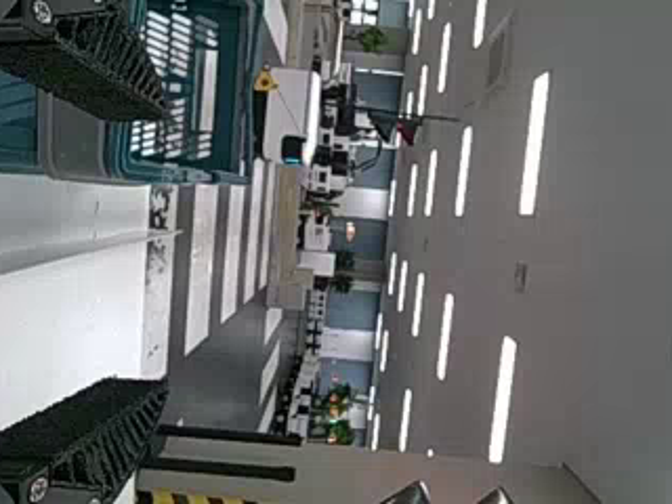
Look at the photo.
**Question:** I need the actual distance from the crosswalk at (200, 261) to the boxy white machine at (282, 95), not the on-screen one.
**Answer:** 146.2 centimetres

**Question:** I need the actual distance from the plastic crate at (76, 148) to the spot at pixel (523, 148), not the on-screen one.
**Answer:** 470.8 centimetres

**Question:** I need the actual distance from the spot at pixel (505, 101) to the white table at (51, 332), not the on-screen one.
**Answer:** 542.6 centimetres

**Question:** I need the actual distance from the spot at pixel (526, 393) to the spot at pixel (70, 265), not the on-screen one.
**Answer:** 402.1 centimetres

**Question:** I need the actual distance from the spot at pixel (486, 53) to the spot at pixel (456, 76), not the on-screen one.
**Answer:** 144.7 centimetres

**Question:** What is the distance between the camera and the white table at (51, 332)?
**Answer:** 44.9 centimetres

